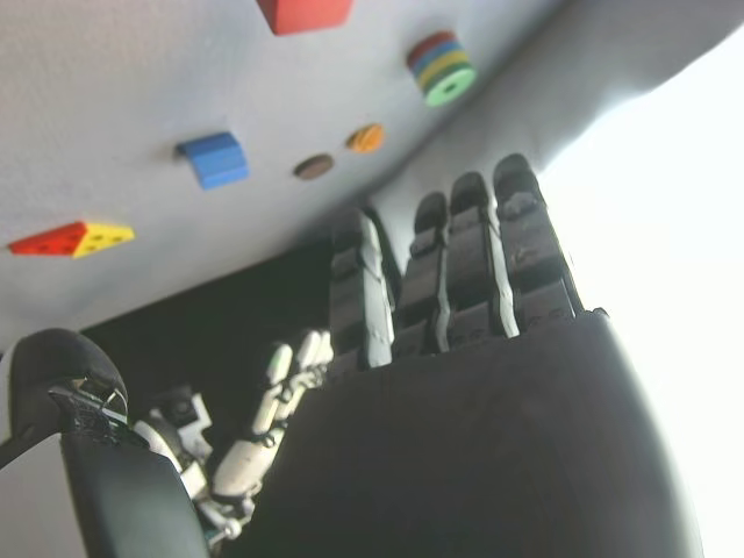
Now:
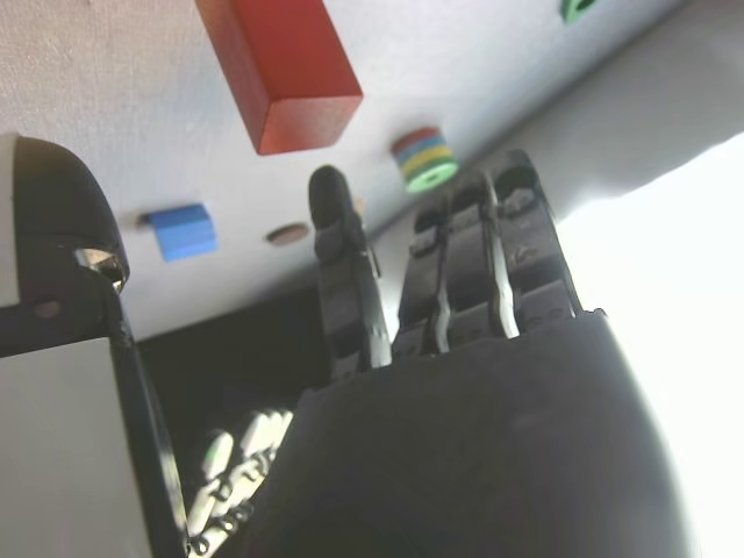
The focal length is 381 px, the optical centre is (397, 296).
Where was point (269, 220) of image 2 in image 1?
[296, 150]
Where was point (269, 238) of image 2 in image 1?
[297, 171]
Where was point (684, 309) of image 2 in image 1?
[717, 206]
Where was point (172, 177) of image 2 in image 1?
[200, 101]
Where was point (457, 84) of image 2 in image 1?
out of view
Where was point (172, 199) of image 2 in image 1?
[202, 127]
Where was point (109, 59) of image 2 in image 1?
out of view
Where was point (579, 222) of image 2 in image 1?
[606, 124]
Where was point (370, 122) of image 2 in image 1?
[382, 29]
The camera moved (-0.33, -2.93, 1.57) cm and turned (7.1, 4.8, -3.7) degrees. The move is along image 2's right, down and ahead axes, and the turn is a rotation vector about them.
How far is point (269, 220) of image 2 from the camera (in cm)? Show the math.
Match in image 1: (296, 150)
Lens distortion: small
Without the rotation = (296, 150) rotated by (-7.1, -4.8, 3.7) degrees = (274, 192)
Shift in y = 192 − 220 = -28 px
Pixels from centre = 192 − 296 = -104 px
Depth = (focal length × move down − pixels from centre × move ahead) ÷ shift = (381 × (-2.93) − (-104) × 1.57) ÷ (-28) = (-1116.33 − (-163.28)) ÷ (-28) = -953.05 ÷ (-28) = 34.0 cm
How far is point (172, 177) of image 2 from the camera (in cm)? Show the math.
Match in image 1: (200, 101)
Lens distortion: small
Without the rotation = (200, 101) rotated by (-7.1, -4.8, 3.7) degrees = (182, 137)
Shift in y = 137 − 177 = -40 px
Pixels from centre = 137 − 296 = -159 px
Depth = (focal length × move down − pixels from centre × move ahead) ÷ shift = (381 × (-2.93) − (-159) × 1.57) ÷ (-40) = (-1116.33 − (-249.63)) ÷ (-40) = -866.7 ÷ (-40) = 21.7 cm
